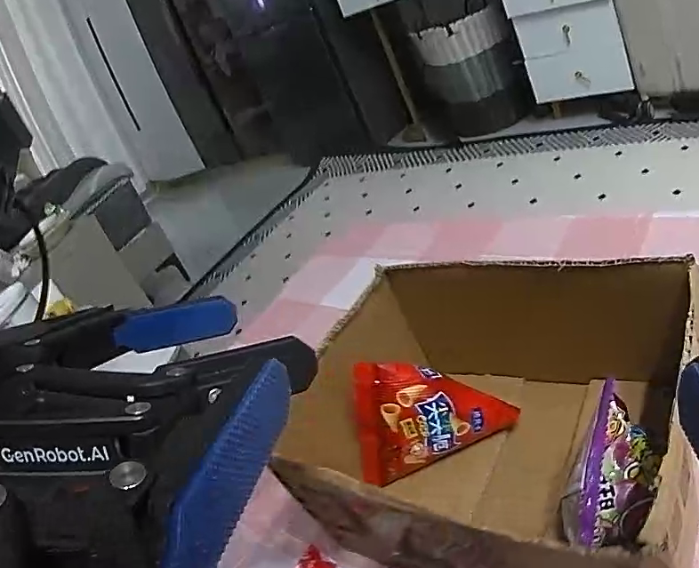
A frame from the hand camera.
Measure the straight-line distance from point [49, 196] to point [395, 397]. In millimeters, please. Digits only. 2106
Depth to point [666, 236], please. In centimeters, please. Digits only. 44.6
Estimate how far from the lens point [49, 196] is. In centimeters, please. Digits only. 197.6
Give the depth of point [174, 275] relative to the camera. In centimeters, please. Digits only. 231.3
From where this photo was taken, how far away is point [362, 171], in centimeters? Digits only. 257.9
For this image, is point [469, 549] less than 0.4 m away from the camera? Yes
